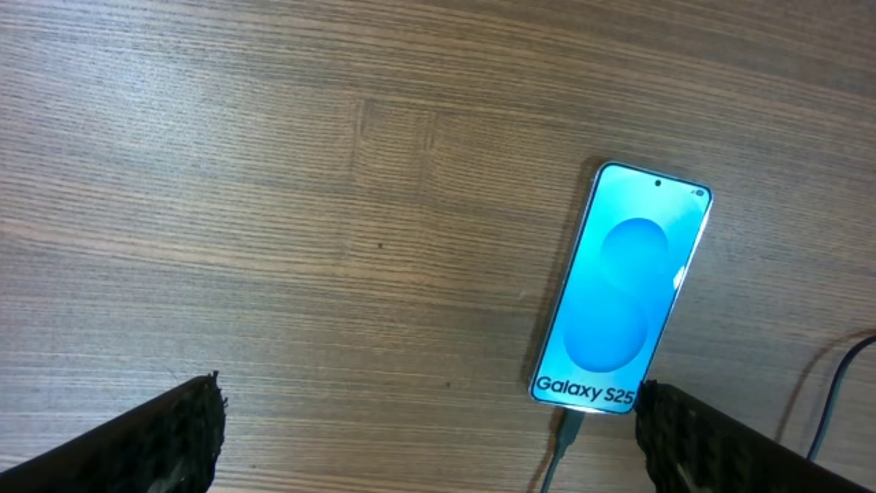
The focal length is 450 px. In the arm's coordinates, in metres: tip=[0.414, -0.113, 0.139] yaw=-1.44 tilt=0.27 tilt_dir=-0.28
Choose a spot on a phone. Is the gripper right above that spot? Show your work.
Phone: pixel (646, 212)
Spot straight below the gripper: (406, 252)
Error right in the image ≈ 0.132 m
Error up in the image ≈ 0.023 m
Image right, in the arm's axes = (cos(yaw), sin(yaw)) = (cos(-1.44), sin(-1.44)) = (0.130, -0.991)
Image up, in the arm's axes = (-sin(yaw), cos(yaw)) = (0.991, 0.130)
Move = error right × image right + error up × image up = 0.132 × (0.130, -0.991) + 0.023 × (0.991, 0.130) = (0.040, -0.128) m
New position = tip + move = (0.414, -0.113) + (0.040, -0.128) = (0.454, -0.241) m
Length of the move = √(0.040² + (-0.128)²) = 0.134 m
Lined up (within 0.02 m)? 0.134 ≥ 0.02, so no
